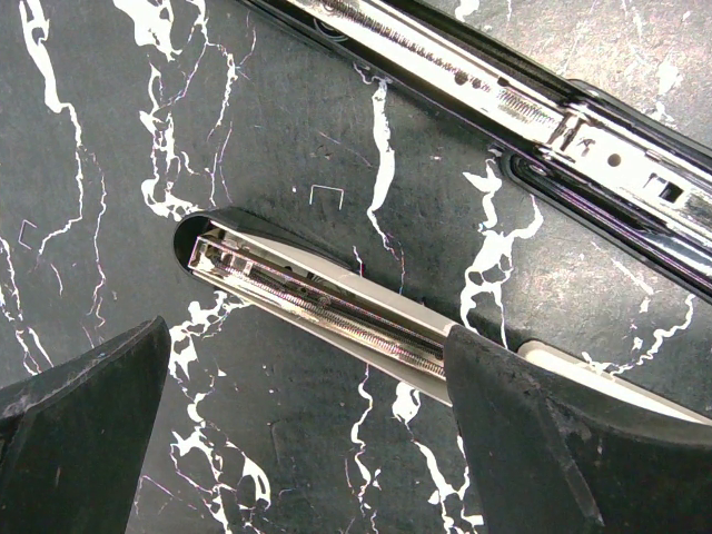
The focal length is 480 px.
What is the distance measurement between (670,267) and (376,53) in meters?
0.123

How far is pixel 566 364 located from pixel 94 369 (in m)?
0.161

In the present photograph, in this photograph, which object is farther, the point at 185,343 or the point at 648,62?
the point at 185,343

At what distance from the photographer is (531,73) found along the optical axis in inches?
5.79

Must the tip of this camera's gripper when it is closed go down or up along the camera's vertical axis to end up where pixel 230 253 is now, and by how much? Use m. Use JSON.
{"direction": "up", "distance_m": 0.024}

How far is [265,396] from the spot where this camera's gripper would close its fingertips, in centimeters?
8.5

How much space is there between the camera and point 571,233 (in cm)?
17.9

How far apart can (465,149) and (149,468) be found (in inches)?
8.64

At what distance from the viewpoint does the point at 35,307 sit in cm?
22.7

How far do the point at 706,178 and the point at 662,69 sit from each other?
42 mm

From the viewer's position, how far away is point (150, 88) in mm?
189

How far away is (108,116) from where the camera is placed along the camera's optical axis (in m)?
0.195

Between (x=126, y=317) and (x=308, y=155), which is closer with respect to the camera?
(x=308, y=155)

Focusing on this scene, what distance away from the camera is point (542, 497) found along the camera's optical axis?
88mm

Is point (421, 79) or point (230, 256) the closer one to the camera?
point (421, 79)

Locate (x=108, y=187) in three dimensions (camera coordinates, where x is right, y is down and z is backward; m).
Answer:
(-0.110, -0.035, -0.203)

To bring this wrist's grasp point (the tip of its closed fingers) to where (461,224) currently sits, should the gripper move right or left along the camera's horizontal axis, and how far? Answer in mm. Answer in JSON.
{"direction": "right", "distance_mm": 55}

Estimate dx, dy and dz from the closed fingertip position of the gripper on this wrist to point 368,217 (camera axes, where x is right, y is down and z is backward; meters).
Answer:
(0.021, -0.038, -0.040)

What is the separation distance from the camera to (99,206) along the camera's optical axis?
0.207 meters

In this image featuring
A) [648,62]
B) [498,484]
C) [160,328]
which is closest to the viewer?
[498,484]

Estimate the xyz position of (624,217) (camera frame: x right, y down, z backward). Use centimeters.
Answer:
(8.7, -1.6, -16.4)

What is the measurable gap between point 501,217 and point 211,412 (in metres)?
0.157

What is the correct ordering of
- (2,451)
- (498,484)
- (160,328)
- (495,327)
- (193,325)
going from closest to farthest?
(2,451) < (498,484) < (160,328) < (495,327) < (193,325)

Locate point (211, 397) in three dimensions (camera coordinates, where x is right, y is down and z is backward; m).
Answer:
(-0.069, 0.062, -0.223)

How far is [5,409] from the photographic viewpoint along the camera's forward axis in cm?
7.4

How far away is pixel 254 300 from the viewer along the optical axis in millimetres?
184

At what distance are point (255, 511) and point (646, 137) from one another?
0.748ft
